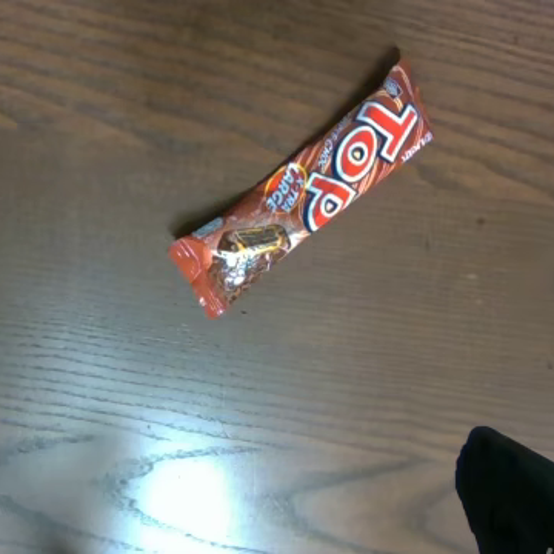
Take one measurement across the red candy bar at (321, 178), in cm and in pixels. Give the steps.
Physical span ≈ 16.9 cm
Opposite edges: (191, 283), (420, 100)
Span in the image = √((420 − 191)² + (283 − 100)²) = 293 px
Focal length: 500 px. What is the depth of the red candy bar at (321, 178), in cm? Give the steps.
Depth = focal length × physical span / span in the image = 500 × 16.9 / 293 = 28.8 cm
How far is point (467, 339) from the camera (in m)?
0.330
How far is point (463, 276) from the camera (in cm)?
32.4
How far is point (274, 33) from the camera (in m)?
0.291
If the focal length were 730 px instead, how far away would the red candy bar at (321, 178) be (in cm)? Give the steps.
Depth = focal length × physical span / span in the image = 730 × 16.9 / 293 = 42.1 cm
